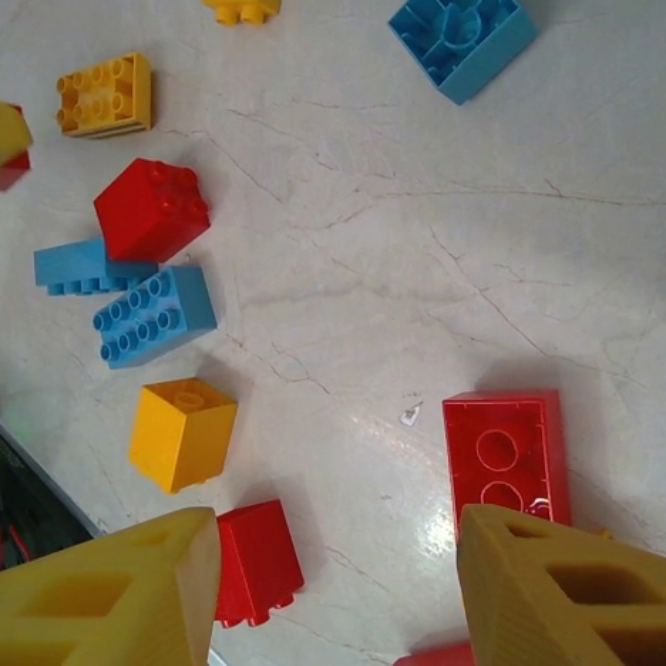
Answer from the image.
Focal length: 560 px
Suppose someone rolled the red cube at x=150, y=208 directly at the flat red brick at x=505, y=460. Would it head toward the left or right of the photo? Right
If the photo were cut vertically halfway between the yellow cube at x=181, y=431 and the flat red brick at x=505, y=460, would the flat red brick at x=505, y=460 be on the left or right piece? Right
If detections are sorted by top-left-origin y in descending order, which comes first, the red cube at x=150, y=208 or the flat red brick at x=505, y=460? The flat red brick
